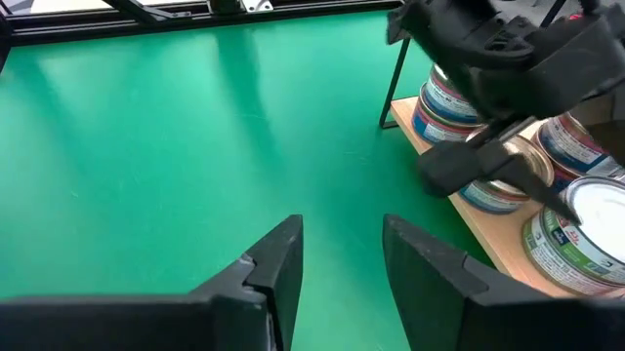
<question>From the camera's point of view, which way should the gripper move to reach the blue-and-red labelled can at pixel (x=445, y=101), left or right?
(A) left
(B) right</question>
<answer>B</answer>
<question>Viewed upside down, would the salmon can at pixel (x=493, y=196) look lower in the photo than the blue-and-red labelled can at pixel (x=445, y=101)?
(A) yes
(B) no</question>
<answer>B</answer>
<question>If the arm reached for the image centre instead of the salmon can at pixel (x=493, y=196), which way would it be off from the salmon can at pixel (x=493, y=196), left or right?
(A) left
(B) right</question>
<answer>A</answer>
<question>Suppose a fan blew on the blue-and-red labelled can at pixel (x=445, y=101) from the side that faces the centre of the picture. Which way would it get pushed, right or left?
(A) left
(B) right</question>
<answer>B</answer>
